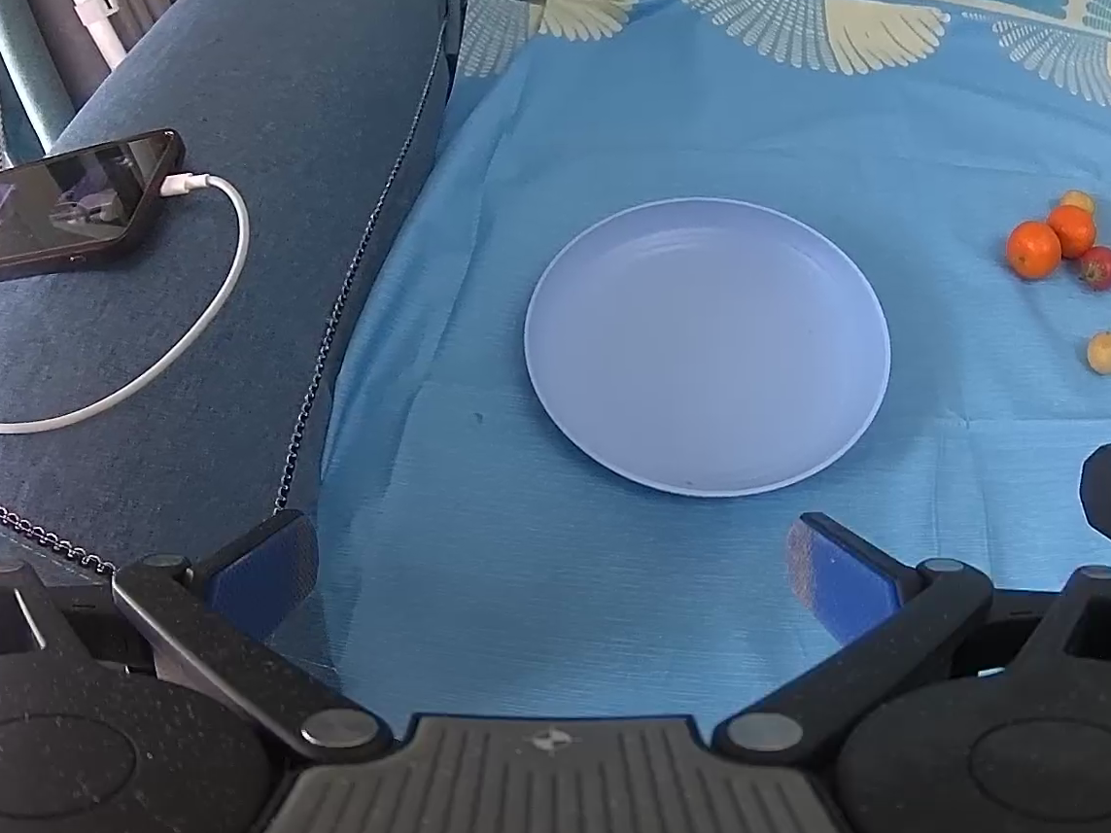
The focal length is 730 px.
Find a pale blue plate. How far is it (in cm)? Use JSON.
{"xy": [578, 317], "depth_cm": 39.7}
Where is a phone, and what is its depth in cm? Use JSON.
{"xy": [53, 207], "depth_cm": 26.9}
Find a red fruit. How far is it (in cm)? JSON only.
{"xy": [1100, 265], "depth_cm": 36.8}
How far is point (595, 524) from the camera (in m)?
0.34
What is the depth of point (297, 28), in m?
0.40
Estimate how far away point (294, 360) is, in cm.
34.4
